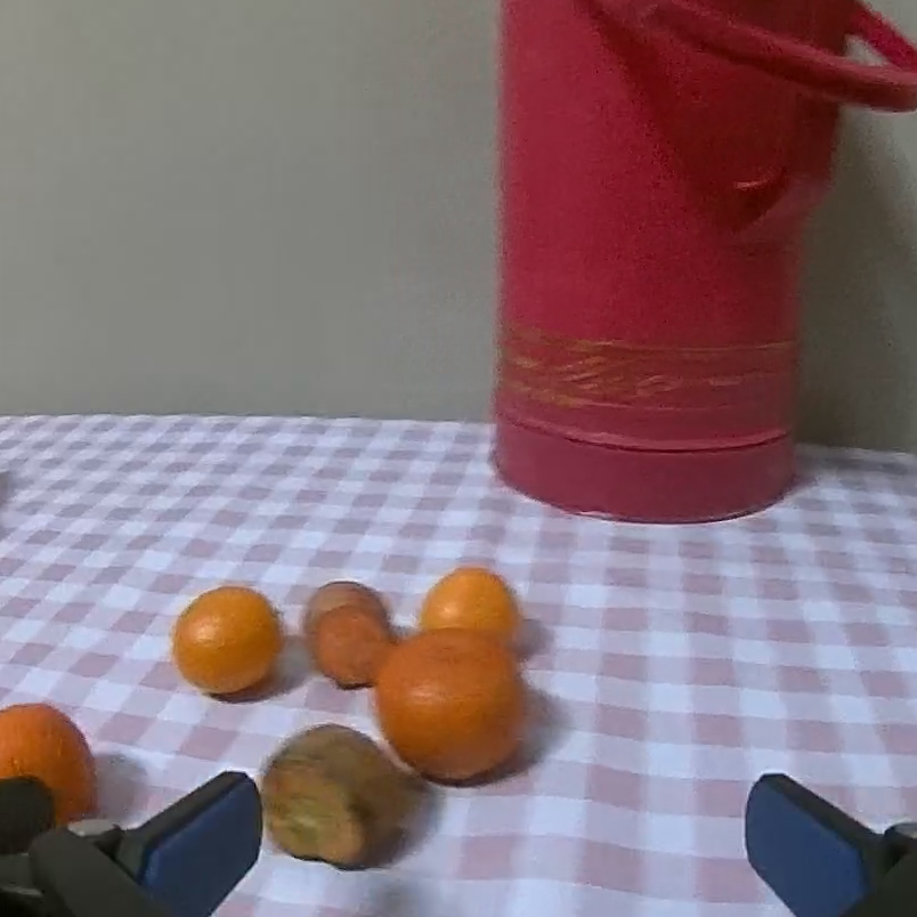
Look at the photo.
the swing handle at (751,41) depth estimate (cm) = 23.1
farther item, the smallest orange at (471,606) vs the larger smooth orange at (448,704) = smallest orange
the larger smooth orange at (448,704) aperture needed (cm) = 4.0
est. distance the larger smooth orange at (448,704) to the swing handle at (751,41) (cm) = 22.9
